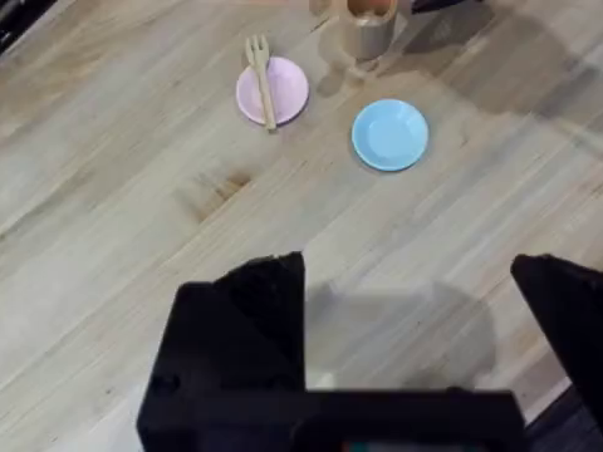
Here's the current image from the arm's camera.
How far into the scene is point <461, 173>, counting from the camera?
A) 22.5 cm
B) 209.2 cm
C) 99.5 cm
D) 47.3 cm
D) 47.3 cm
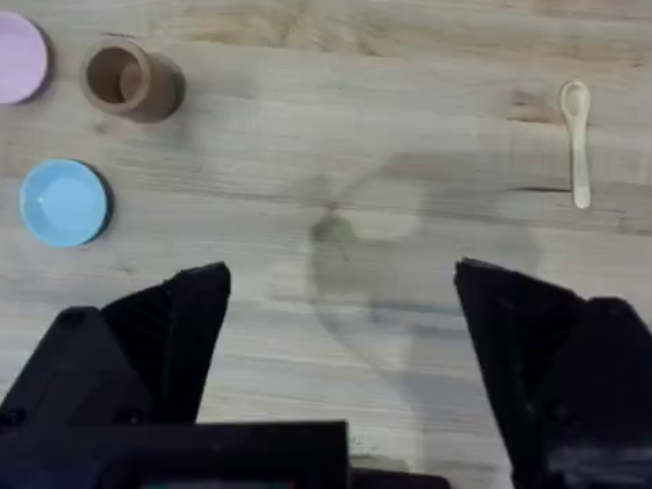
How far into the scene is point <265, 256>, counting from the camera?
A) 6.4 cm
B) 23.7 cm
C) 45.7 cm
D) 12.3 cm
C) 45.7 cm
